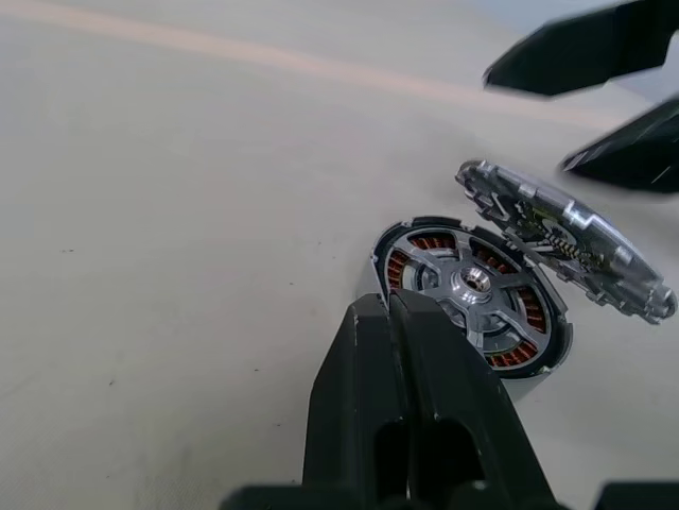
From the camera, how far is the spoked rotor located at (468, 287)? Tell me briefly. Estimated at 14.7 cm.
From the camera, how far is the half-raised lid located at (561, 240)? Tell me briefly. Estimated at 11.9 cm.
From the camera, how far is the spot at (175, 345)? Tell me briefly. Estimated at 11.8 cm.
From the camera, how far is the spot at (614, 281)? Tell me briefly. Estimated at 11.4 cm.
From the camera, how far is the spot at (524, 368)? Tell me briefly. Estimated at 13.0 cm.
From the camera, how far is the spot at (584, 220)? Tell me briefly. Estimated at 11.1 cm.
